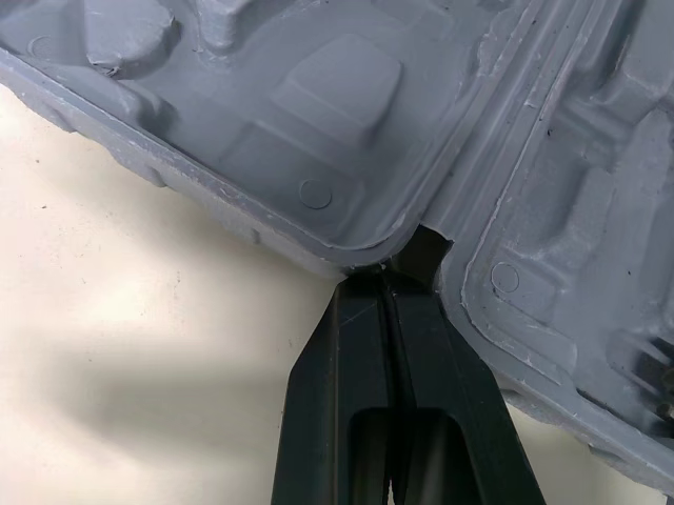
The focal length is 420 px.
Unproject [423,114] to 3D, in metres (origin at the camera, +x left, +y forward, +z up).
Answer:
(-0.023, 0.109, 0.036)

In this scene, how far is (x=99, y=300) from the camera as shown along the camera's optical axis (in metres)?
0.088

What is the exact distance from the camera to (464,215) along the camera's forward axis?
0.089 meters

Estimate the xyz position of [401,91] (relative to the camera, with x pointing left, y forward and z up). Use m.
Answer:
(-0.017, 0.112, 0.043)

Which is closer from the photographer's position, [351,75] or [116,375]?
[116,375]

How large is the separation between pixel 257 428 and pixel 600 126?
12.2cm

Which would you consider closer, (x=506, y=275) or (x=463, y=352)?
(x=463, y=352)

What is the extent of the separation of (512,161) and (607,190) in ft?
0.118

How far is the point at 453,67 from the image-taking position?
116 millimetres

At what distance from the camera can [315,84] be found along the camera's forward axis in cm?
10.9

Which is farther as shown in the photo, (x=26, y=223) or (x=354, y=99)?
(x=354, y=99)

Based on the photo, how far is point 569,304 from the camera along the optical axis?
0.325 ft

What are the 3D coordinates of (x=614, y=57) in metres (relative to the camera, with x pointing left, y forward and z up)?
(-0.081, 0.120, 0.057)

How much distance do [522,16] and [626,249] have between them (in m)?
0.070

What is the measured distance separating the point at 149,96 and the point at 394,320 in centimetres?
7.6

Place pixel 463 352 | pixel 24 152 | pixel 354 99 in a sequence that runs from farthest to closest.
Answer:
1. pixel 354 99
2. pixel 24 152
3. pixel 463 352

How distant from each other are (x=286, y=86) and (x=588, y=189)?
8.4cm

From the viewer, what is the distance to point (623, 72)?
0.118 m

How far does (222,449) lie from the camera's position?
8.4 cm

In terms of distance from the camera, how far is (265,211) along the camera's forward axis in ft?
0.276

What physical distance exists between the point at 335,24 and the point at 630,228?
0.100 meters

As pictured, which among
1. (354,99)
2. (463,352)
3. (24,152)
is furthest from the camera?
(354,99)

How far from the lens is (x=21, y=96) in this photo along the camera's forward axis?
86 millimetres
